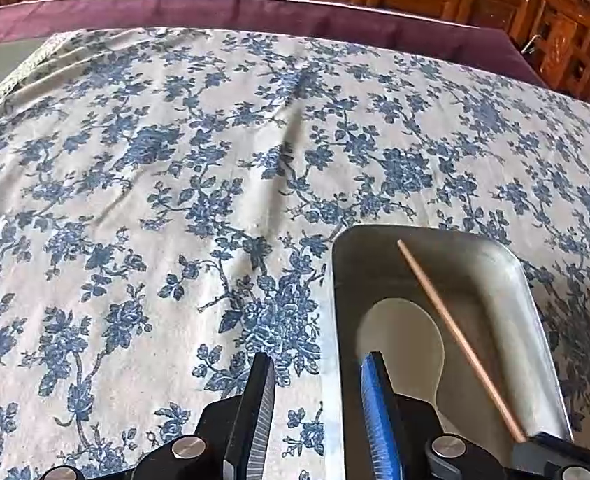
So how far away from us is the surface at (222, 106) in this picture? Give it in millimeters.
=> 414 millimeters
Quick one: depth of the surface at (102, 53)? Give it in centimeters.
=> 47.7 centimeters
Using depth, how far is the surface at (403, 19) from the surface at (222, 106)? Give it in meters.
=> 0.797 meters
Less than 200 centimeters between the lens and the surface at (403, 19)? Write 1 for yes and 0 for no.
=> 1
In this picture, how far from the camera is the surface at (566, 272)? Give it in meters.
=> 0.314 meters
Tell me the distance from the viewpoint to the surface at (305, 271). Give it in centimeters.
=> 28.7 centimeters
